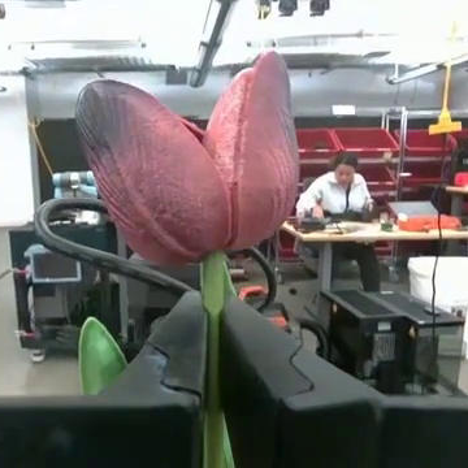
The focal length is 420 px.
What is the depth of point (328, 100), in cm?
449.1
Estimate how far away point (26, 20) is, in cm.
413.8
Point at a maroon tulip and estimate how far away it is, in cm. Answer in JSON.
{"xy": [198, 187], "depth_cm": 8.9}
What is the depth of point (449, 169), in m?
3.921
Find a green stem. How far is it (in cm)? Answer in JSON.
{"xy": [215, 277], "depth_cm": 9.6}
